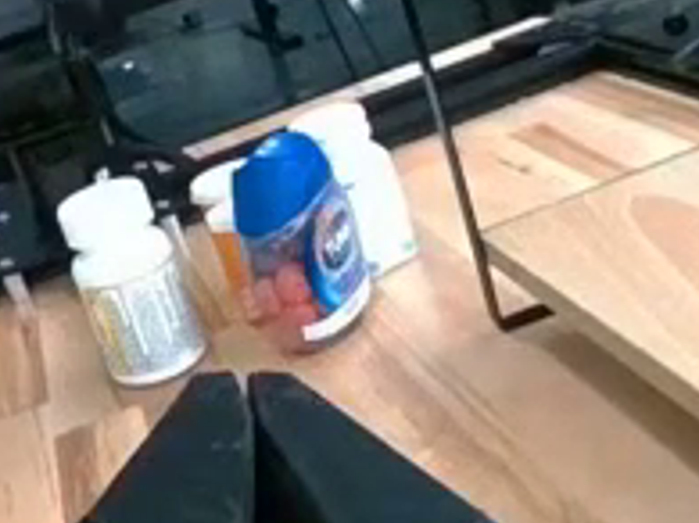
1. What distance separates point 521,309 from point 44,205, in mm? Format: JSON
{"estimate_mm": 346}
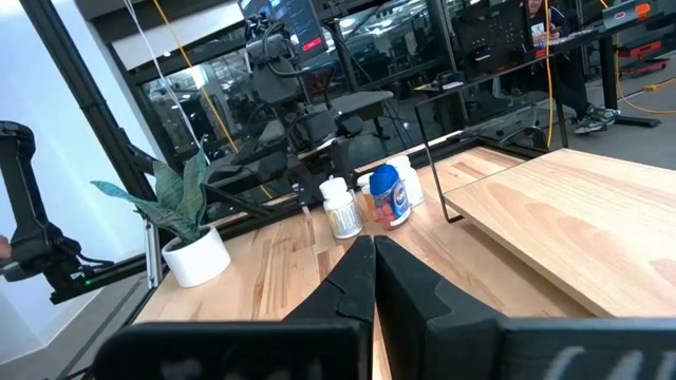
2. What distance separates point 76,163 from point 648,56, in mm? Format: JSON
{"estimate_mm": 5568}
